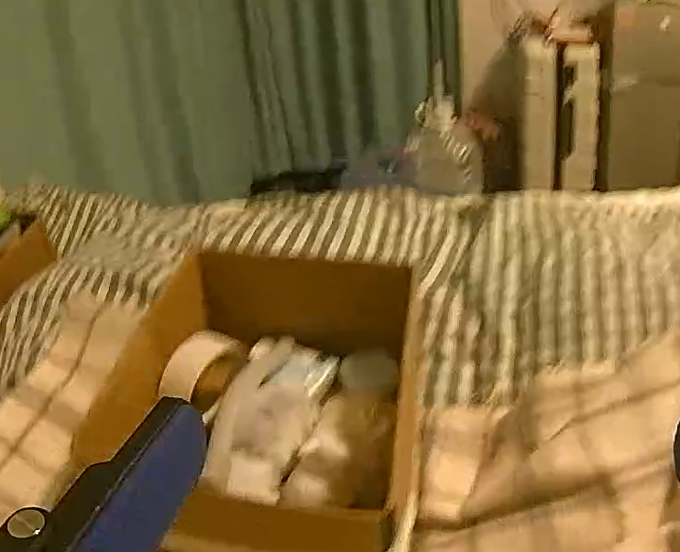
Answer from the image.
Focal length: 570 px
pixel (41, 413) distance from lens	398 mm
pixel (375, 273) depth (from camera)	426 mm
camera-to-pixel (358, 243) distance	593 mm
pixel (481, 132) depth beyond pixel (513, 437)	1629 mm
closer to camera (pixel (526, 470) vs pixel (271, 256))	pixel (526, 470)
